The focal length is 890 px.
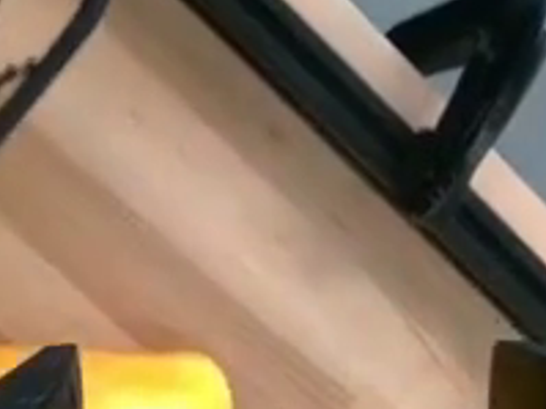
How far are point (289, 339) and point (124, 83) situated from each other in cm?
10.9

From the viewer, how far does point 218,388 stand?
0.940 feet

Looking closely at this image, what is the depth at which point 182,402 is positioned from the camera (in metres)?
0.271

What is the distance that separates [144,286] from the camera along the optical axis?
1.009ft

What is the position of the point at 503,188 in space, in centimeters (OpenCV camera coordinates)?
(8.9, -0.6, 35.3)

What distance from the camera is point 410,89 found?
0.337m

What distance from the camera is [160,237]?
31.0 centimetres

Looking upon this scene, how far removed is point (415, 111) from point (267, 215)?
68 mm

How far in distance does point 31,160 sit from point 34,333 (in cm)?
5.9

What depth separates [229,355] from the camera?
1.038ft

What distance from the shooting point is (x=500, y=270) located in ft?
1.097

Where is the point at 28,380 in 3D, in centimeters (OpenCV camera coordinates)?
(-2.6, 1.8, 9.1)

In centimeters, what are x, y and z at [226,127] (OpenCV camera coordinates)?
(-1.7, -2.7, 31.8)

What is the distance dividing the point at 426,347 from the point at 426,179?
71 mm

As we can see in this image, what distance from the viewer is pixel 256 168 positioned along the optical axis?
0.321m

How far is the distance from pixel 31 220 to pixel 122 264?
0.113 ft

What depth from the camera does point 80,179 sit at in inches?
11.87
